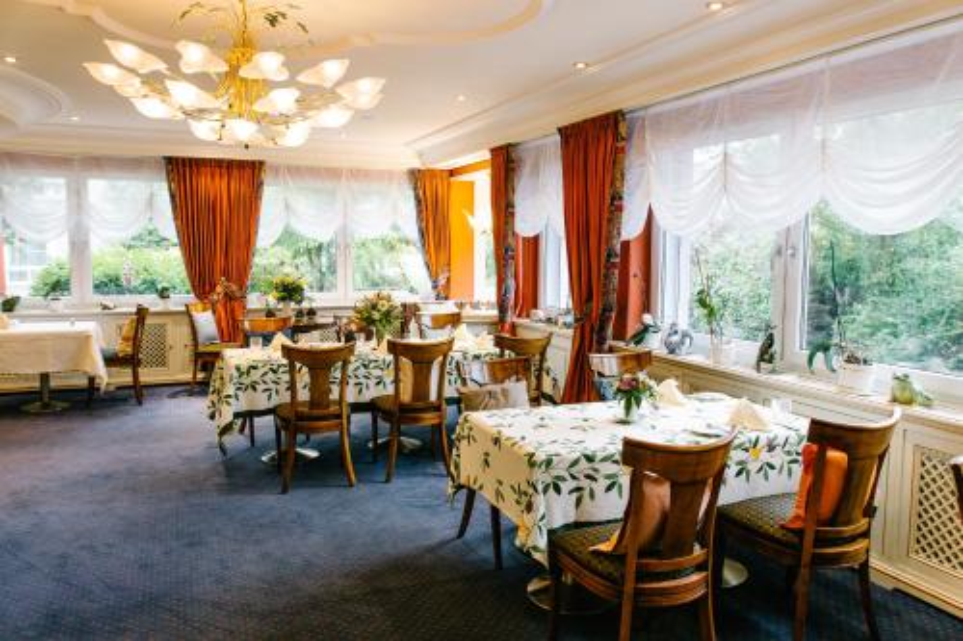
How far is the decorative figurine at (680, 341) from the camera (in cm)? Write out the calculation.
Edge pixels: (677, 323), (677, 355)
Actual size ≈ 21.9 cm
Size in pixels = 355 − 323 = 32 px
Focal length ≈ 720 px
Depth = focal length × actual size / size in pixels = 720 × 21.9 / 32 = 492.7 cm
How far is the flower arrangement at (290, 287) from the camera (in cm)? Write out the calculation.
Edge pixels: (271, 289), (306, 289)
Actual size ≈ 31.7 cm
Size in pixels = 306 − 271 = 35 px
Depth = focal length × actual size / size in pixels = 720 × 31.7 / 35 = 652.1 cm
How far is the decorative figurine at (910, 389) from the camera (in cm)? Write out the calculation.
Edge pixels: (889, 398), (932, 399)
Actual size ≈ 19.9 cm
Size in pixels = √((932 − 889)² + (399 − 398)²) = 43 px
Depth = focal length × actual size / size in pixels = 720 × 19.9 / 43 = 333.2 cm
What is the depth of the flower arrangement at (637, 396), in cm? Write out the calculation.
Edge pixels: (629, 373), (629, 423)
Actual size ≈ 22.3 cm
Size in pixels = 423 − 373 = 50 px
Depth = focal length × actual size / size in pixels = 720 × 22.3 / 50 = 321.1 cm
